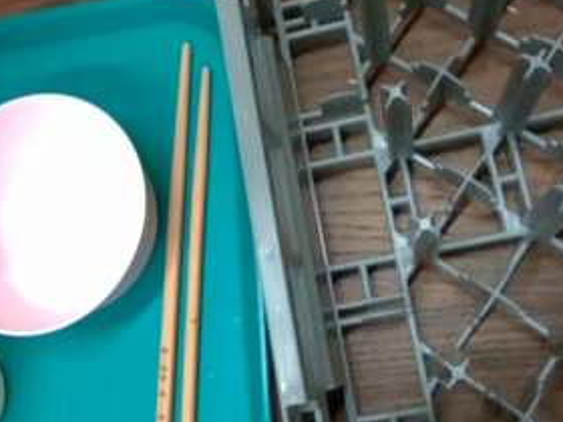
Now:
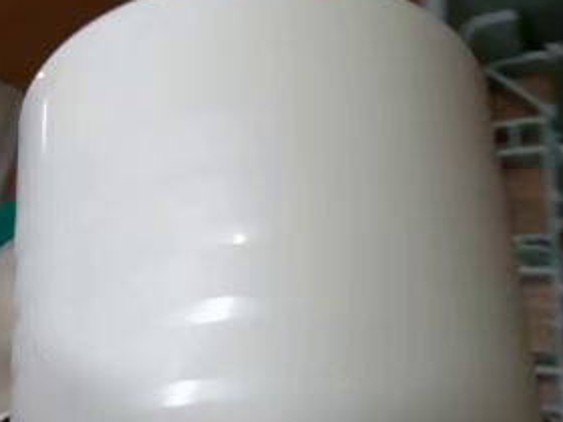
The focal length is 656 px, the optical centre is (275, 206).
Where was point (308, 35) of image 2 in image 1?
out of view
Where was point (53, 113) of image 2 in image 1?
moved
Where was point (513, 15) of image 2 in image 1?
out of view
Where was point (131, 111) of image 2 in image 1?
out of view
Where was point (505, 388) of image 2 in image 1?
moved
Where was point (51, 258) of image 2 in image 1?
moved
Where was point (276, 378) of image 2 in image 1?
out of view
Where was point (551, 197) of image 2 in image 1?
out of view
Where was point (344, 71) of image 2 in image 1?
out of view
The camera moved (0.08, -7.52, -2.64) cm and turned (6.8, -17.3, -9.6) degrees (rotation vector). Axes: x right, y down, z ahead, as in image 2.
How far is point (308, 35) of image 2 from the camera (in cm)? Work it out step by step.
In image 1: out of view, so can't triangulate
Estimated depth ≈ 7.8 cm
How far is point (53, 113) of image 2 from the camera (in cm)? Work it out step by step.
In image 1: it moved, so can't triangulate
Estimated depth ≈ 8.7 cm
